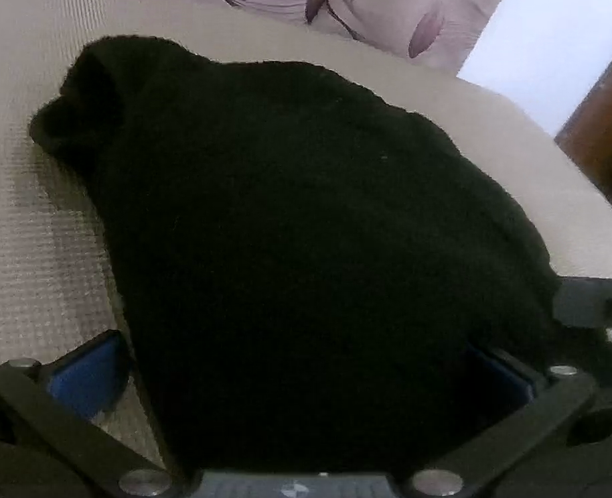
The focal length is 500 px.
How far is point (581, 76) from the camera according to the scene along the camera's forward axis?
2.494 ft

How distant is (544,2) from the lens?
58.0 cm

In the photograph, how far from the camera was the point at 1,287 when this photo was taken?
141mm

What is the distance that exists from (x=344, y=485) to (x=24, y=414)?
0.179 ft

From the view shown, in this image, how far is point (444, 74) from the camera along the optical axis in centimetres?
58.0

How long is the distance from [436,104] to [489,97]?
0.660 feet

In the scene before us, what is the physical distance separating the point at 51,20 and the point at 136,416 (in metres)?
0.26

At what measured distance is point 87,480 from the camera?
6.2 centimetres

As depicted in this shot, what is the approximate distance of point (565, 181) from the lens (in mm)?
531

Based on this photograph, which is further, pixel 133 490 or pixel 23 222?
pixel 23 222

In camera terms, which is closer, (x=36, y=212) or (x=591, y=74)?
(x=36, y=212)

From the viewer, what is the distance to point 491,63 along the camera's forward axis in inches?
25.28

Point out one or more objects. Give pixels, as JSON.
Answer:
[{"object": "small black garment", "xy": [300, 227]}]

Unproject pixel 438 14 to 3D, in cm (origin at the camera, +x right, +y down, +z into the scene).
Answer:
(15.6, -27.0, 52.1)

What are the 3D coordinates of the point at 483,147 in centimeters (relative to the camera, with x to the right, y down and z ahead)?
(17.1, -9.5, 45.1)

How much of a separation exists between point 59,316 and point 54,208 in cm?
5.1

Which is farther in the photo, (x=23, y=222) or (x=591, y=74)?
(x=591, y=74)

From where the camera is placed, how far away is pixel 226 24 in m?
0.37
